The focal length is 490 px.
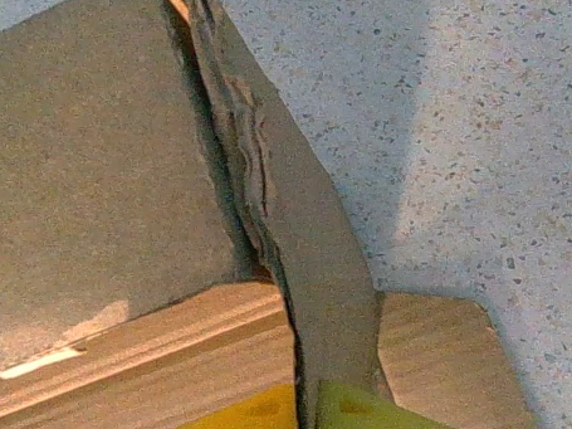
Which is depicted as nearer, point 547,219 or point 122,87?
point 122,87

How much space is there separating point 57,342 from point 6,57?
4.5 centimetres

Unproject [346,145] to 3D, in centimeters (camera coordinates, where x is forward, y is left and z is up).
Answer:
(22.6, -2.8, 3.2)

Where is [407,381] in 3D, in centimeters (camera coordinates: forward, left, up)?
(20.2, -5.1, -7.0)

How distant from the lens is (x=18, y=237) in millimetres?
71

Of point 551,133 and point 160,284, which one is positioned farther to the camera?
point 551,133

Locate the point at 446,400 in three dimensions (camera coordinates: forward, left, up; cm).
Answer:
(19.7, -6.6, -7.6)

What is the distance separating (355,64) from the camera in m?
0.23

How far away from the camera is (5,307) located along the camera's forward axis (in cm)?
6.9

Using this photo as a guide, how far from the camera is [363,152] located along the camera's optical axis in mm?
224

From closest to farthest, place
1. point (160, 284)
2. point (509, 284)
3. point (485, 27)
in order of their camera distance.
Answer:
1. point (160, 284)
2. point (509, 284)
3. point (485, 27)

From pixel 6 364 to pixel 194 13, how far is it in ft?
0.18

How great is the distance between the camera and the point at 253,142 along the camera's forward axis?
7.1 cm

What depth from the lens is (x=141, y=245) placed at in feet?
0.22

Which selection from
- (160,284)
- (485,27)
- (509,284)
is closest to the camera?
(160,284)

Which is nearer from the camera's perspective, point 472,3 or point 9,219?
point 9,219

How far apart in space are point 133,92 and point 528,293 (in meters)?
0.18

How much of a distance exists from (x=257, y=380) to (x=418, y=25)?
180 millimetres

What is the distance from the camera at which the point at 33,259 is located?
0.07 m

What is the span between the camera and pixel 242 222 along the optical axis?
6.8 centimetres

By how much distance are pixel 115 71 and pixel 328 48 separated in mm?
180

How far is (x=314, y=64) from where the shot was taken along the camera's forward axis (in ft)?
0.78

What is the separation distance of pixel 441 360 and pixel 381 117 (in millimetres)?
109
